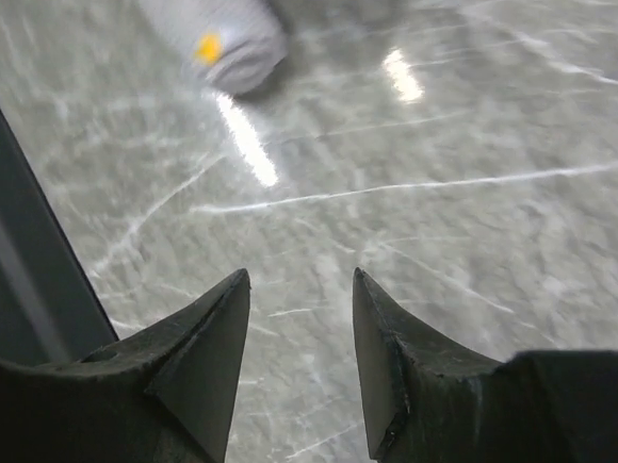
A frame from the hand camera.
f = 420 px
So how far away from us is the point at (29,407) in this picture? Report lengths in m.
0.04 m
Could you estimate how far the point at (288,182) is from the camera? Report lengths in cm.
28 cm
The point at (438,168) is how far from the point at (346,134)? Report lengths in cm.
6 cm
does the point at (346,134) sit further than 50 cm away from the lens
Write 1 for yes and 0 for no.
0
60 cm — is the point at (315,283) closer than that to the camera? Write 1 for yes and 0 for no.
1
